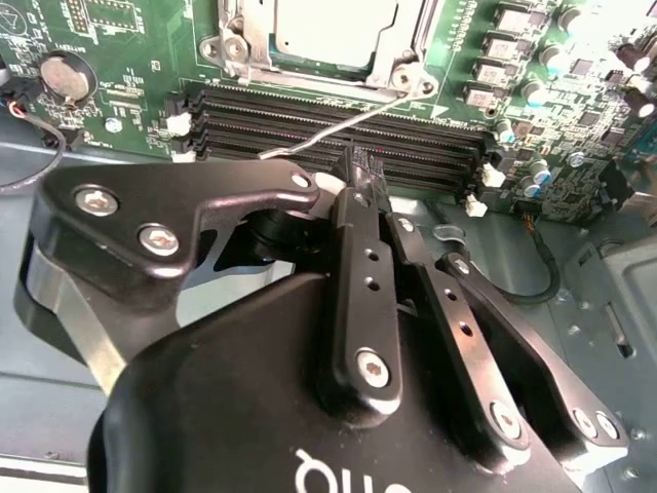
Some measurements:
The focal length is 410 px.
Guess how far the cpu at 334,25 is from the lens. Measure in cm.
15.5 cm
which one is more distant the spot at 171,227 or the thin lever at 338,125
The thin lever at 338,125
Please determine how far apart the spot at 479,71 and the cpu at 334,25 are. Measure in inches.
2.4 in
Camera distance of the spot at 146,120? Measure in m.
0.203 m
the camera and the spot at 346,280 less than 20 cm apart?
Yes
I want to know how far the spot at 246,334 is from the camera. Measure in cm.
7.1 cm
